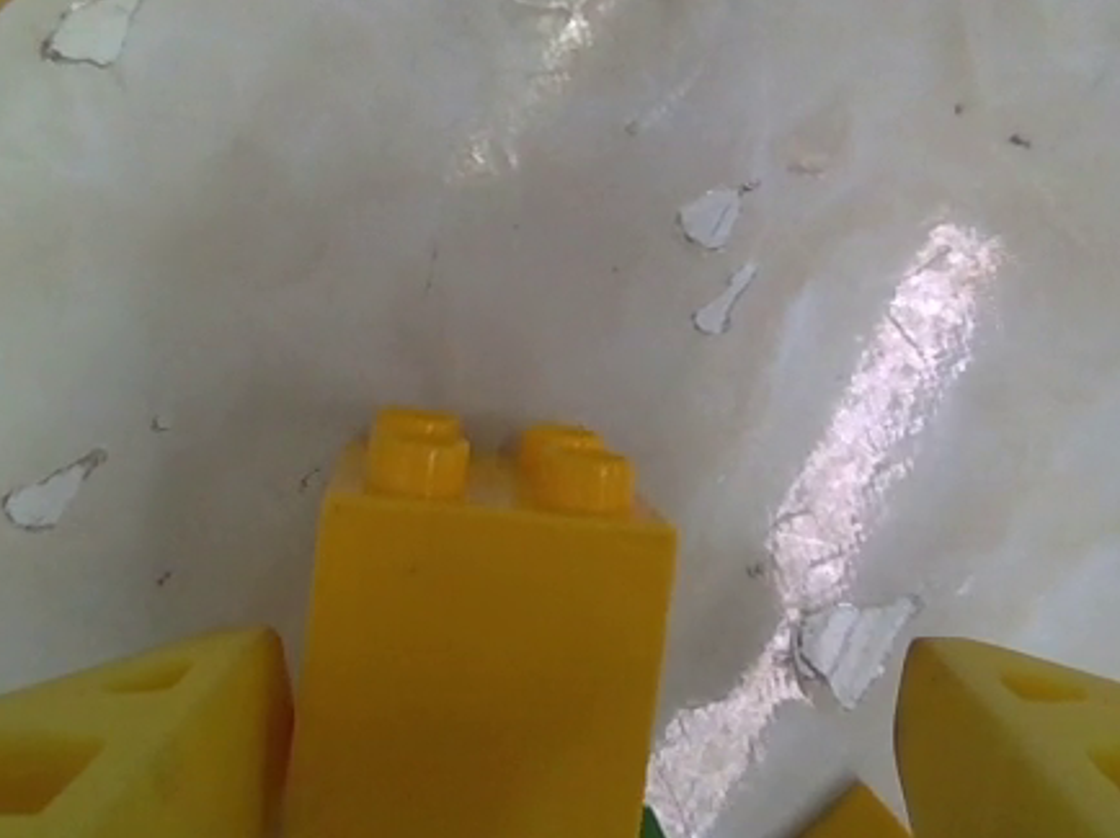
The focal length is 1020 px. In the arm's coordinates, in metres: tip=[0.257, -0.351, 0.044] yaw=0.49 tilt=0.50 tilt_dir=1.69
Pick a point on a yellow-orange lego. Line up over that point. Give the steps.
Yellow-orange lego: at (491, 591)
Spot straight below the gripper: (595, 685)
Error right in the image ≈ -0.010 m
Error up in the image ≈ 0.010 m
Image right, in the arm's axes = (cos(yaw), sin(yaw)) = (cos(0.49), sin(0.49)) = (0.882, 0.471)
Image up, in the arm's axes = (-sin(yaw), cos(yaw)) = (-0.471, 0.882)
Move = error right * image right + error up * image up = -0.010 * (0.882, 0.471) + 0.010 * (-0.471, 0.882) = (-0.014, 0.004) m
Goal = tip + move = (0.257, -0.351) + (-0.014, 0.004) = (0.243, -0.347) m
Length of the move = sqrt((-0.014)^2 + 0.004^2) = 0.015 m
Lined up before moving (within 0.02 m)? 0.015 < 0.02, so yes
